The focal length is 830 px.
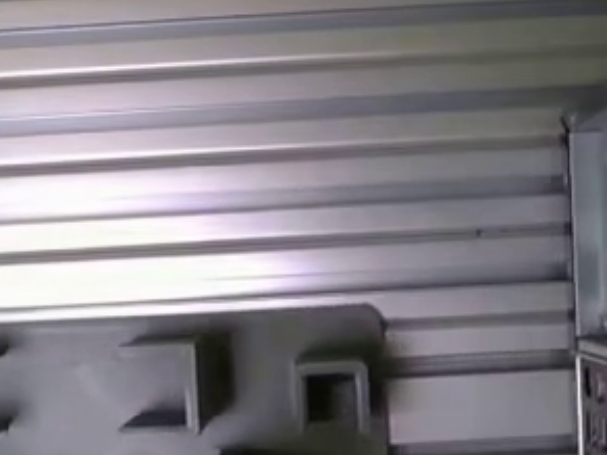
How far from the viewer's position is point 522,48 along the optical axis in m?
0.374

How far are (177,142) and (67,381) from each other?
118 millimetres

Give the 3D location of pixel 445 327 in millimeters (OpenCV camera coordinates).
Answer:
(64, 45, 369)

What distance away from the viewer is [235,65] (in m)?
0.376

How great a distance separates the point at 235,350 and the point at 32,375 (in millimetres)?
92

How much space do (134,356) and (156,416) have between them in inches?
1.36

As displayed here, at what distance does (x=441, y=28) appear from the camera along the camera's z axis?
375 mm

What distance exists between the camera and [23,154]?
37.6cm

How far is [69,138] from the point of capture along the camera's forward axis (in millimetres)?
376

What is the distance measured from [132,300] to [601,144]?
21.8cm

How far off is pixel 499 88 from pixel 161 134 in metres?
0.153

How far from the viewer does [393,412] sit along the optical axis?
1.204 feet

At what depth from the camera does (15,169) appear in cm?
37.5

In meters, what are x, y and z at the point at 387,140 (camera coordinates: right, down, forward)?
(0.038, -0.039, 0.373)

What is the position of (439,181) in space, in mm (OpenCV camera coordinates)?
(61, -20, 372)

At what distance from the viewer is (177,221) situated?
1.223 feet

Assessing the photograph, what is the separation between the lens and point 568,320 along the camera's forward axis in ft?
1.206

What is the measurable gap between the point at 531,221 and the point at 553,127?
0.141 ft
